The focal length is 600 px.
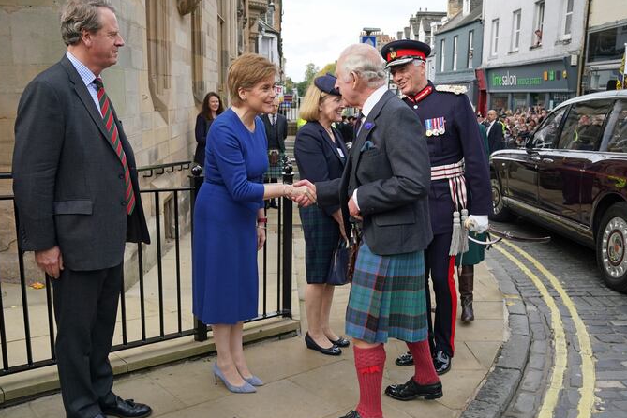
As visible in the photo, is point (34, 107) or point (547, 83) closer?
point (34, 107)

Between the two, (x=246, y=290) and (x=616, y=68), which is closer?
(x=246, y=290)

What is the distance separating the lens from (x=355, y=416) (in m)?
3.26

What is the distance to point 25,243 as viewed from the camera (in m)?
2.85

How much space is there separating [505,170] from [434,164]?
5519 mm

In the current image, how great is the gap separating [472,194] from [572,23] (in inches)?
827

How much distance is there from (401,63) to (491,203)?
1.17 m

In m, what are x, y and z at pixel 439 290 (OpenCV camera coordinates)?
(0.86, 0.55, 4.03)

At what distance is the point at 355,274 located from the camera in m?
3.21

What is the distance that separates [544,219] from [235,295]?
18.2 feet

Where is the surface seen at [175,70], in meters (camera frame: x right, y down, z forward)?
(-2.10, -2.11, 9.19)

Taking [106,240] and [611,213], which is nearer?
[106,240]

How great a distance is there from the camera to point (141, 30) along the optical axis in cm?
659

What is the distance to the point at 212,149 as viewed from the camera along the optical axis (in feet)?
11.5

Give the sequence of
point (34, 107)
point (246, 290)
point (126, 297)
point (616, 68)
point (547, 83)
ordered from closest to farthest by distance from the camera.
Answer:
point (34, 107)
point (246, 290)
point (126, 297)
point (616, 68)
point (547, 83)

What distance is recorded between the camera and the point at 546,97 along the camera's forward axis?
982 inches

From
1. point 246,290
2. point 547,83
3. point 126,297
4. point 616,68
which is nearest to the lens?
point 246,290

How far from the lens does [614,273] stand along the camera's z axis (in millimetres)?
6241

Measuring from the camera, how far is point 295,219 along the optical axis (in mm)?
10505

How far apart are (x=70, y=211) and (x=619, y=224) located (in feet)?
17.6

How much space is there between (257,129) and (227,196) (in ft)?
1.60

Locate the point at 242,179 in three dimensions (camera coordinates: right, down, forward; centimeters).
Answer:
(-41, -17, 344)

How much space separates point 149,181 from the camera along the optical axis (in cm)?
732
